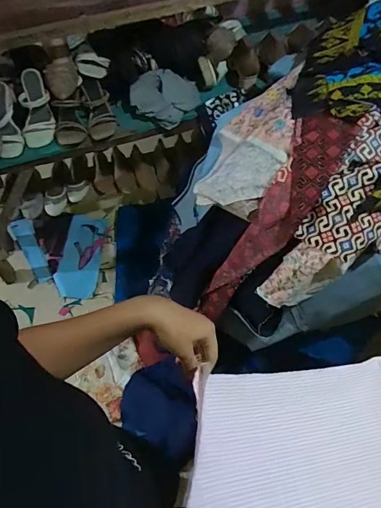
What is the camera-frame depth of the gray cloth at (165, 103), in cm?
110.1
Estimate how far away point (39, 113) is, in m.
1.036
